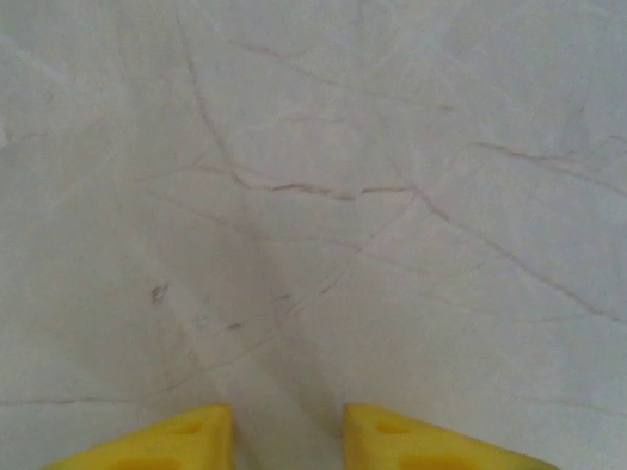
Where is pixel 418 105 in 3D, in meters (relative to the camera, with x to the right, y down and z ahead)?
(0.021, -0.026, 0.097)

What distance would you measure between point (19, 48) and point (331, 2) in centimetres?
6.4

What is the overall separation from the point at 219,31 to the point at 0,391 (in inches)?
3.37

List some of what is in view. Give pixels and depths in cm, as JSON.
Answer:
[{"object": "tabletop", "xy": [290, 143], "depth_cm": 9.5}]

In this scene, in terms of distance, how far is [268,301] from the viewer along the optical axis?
0.307 feet

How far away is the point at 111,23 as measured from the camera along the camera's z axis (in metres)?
0.09

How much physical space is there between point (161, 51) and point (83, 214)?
1.43 inches

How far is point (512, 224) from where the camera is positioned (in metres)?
0.10

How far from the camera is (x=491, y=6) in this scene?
0.10 m

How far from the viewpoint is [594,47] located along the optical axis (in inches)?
3.90

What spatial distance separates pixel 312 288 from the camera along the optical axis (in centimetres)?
9.4

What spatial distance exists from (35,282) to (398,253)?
0.242 feet

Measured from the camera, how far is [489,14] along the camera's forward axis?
98 mm

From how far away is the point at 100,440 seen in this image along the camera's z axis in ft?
0.30

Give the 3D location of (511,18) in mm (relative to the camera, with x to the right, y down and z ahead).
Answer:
(40, -44, 98)
